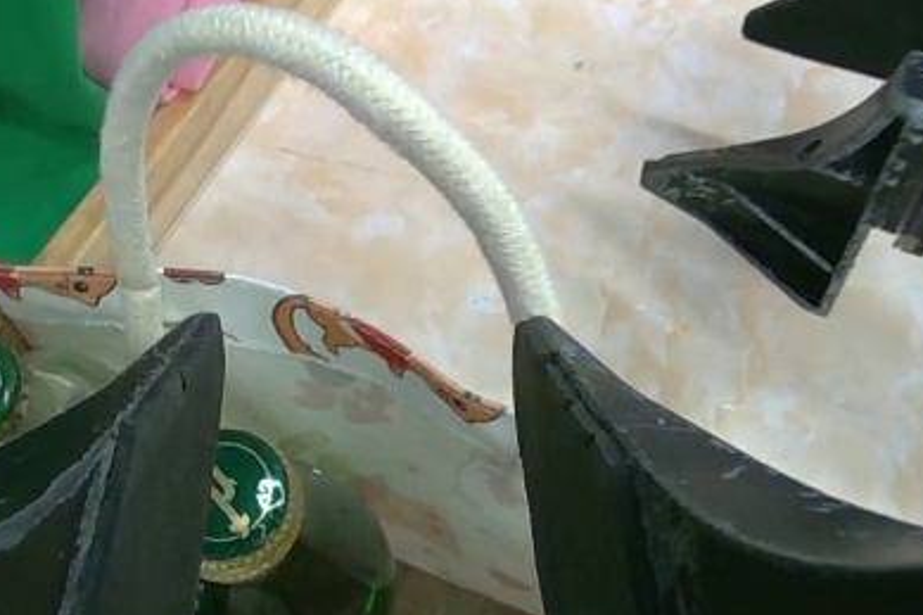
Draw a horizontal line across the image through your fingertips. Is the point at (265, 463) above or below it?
Below.
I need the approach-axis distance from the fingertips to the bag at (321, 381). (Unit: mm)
53 mm.
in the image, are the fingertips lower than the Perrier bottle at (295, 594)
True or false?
False.
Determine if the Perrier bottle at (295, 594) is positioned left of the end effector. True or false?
True.
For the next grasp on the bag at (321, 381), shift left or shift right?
Left.
